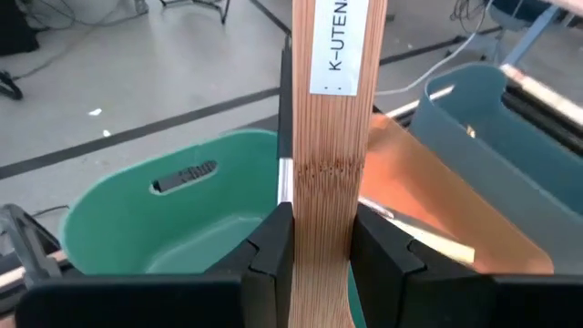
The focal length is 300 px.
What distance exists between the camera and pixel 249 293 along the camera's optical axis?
41 millimetres

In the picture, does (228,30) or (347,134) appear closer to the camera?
(347,134)

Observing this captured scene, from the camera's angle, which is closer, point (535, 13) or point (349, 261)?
point (349, 261)

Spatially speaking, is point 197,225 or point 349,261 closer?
point 349,261

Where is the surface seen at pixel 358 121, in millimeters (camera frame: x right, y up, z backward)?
(17, 12, -79)

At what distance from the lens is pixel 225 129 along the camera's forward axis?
1.622m

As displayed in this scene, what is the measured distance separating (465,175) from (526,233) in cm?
8.3

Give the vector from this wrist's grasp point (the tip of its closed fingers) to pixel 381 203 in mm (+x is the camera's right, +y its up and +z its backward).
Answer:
(104, -29, -277)

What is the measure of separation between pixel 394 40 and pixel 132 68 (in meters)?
2.140

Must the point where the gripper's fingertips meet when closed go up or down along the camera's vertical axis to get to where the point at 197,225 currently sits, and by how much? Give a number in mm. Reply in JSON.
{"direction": "down", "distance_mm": 43}

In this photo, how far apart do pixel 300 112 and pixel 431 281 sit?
0.160 ft

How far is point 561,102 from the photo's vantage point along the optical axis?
2.062 feet

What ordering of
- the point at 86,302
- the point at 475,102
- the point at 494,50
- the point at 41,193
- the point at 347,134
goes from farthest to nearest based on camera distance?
the point at 494,50 → the point at 41,193 → the point at 475,102 → the point at 347,134 → the point at 86,302

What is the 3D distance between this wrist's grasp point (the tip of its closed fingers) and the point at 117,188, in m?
0.183

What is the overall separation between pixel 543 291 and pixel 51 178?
64.80 inches

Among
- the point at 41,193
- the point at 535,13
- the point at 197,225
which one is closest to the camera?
the point at 197,225

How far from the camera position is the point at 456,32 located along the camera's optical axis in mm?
2923

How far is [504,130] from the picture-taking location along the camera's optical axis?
1.471 ft

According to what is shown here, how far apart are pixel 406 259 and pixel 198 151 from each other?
0.217m

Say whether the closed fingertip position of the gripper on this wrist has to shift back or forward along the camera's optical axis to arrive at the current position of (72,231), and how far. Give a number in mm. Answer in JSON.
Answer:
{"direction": "forward", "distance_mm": 88}

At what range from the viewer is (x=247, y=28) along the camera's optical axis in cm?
233.4

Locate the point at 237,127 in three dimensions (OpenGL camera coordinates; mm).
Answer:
(-317, 222, -1646)

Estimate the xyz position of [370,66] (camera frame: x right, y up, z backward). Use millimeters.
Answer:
(19, 25, -73)

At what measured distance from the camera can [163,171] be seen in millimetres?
242

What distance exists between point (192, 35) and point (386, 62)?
151.3 cm

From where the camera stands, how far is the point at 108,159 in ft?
4.504

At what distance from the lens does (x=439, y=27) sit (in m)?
2.921
